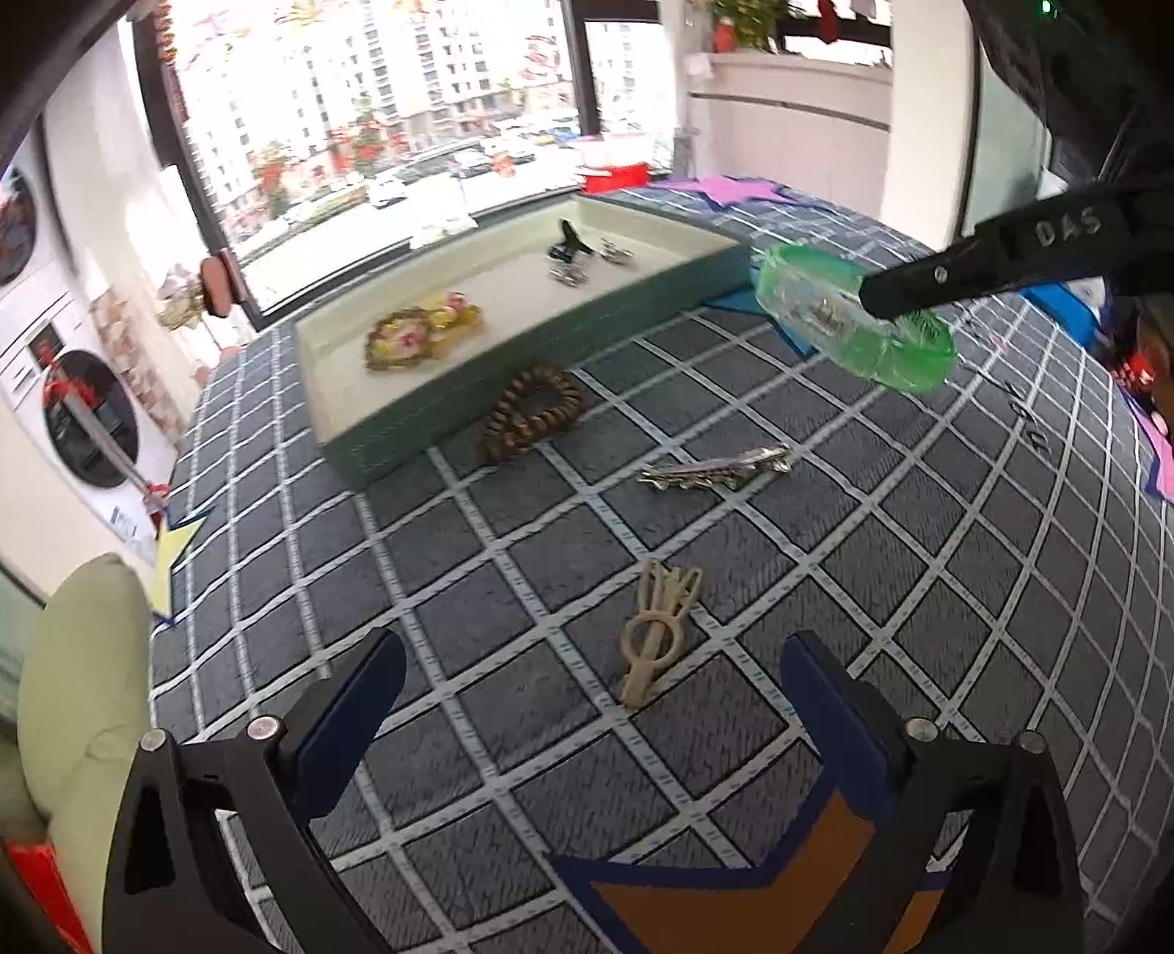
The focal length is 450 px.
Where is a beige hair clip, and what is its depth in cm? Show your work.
Location: (657, 632)
Endpoints: (622, 631), (689, 645)
Size in pixels = sqrt((689 - 622)**2 + (645 - 631)**2) = 68 px
True size ~ 2.0 cm
Distance from the camera = focal length * true size / size in pixels = 450 * 2.0 / 68 = 13.2 cm
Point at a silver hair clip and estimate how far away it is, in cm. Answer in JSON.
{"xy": [716, 467], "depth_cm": 16.2}
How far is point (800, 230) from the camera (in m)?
0.316
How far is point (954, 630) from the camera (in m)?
0.109
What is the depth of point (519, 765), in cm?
10.8
